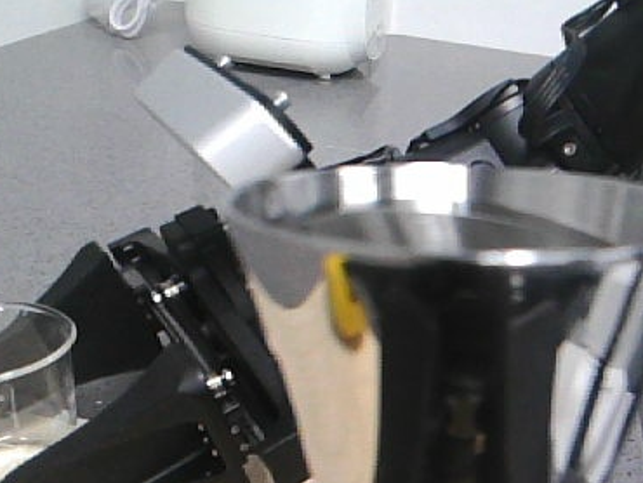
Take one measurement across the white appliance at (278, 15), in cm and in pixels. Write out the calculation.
Physical size: about 21.4 cm
Edges: (186, 15), (384, 15)
Size in pixels = 384 - 186 = 198 px
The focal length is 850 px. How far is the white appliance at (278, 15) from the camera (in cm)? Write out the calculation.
Distance from the camera = focal length * physical size / size in pixels = 850 * 21.4 / 198 = 91.9 cm
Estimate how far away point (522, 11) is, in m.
1.219
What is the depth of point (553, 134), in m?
0.328
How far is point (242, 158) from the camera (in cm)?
26.1
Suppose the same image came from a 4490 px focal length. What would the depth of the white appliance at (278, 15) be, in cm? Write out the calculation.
Distance from the camera = focal length * physical size / size in pixels = 4490 * 21.4 / 198 = 485.3 cm
